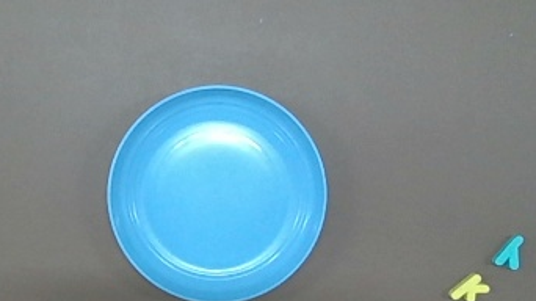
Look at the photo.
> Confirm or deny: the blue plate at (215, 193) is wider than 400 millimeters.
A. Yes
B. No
B. No
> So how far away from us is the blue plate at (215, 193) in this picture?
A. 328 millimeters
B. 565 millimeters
B. 565 millimeters
